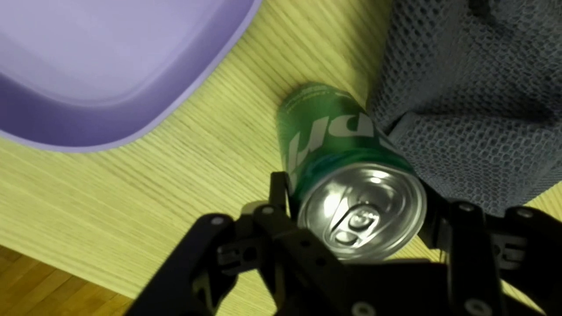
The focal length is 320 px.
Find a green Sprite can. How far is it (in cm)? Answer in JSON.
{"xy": [358, 193], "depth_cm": 13.4}
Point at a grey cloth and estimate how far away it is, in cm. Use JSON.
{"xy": [465, 104], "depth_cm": 22.1}
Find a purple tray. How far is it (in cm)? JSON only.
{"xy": [108, 59], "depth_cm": 18.6}
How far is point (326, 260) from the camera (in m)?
0.090
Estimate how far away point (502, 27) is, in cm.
19.0
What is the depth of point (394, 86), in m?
0.197
